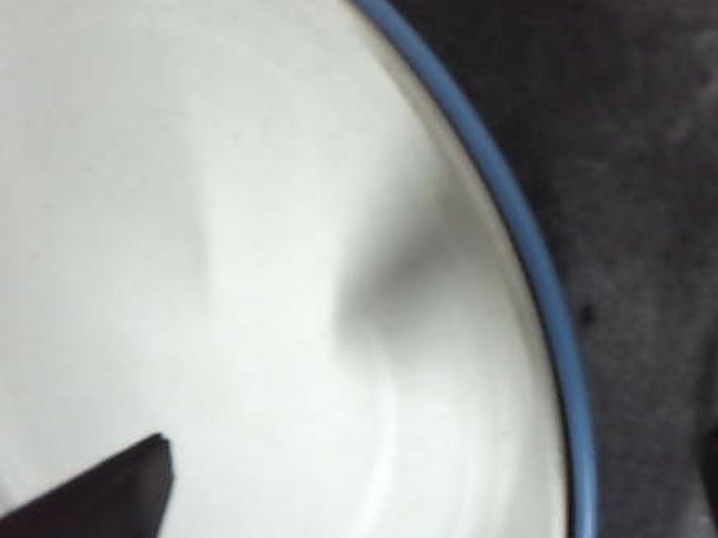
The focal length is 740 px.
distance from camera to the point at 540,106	12.4 cm
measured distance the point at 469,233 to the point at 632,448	4.8 cm
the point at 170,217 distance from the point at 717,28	11.2 cm
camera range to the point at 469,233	12.6 cm
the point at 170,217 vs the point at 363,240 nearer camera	the point at 363,240
